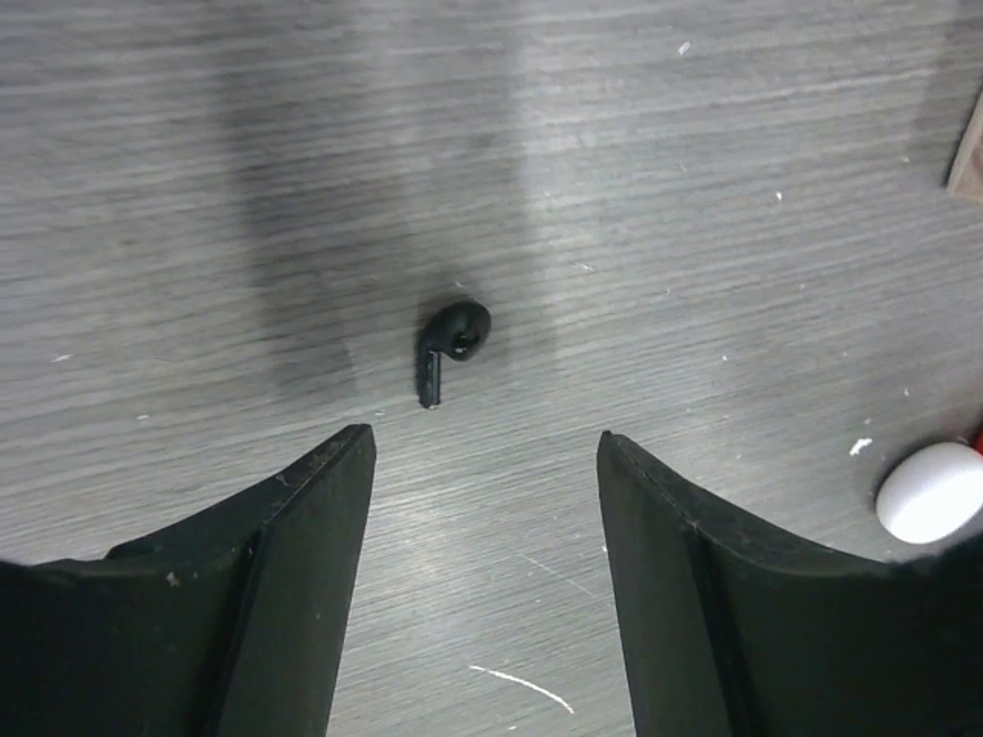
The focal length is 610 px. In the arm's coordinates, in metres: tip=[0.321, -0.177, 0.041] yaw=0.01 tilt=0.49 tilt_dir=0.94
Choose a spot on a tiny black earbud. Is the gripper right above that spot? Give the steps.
Tiny black earbud: pixel (458, 329)
Going straight down, the gripper lands at: (456, 390)
Gap right in the picture ≈ -0.002 m
Gap up in the picture ≈ 0.022 m
Picture right, in the arm's axes = (cos(yaw), sin(yaw)) = (cos(0.01), sin(0.01)) = (1.000, 0.010)
Picture up, in the arm's axes = (-sin(yaw), cos(yaw)) = (-0.010, 1.000)
Move = gap right × picture right + gap up × picture up = -0.002 × (1.000, 0.010) + 0.022 × (-0.010, 1.000) = (-0.002, 0.022) m
Target = tip + move = (0.321, -0.177) + (-0.002, 0.022) = (0.319, -0.155) m
Distance to move = √((-0.002)² + 0.022²) = 0.022 m
Lined up (within 0.02 m)? 0.022 ≥ 0.02, so no
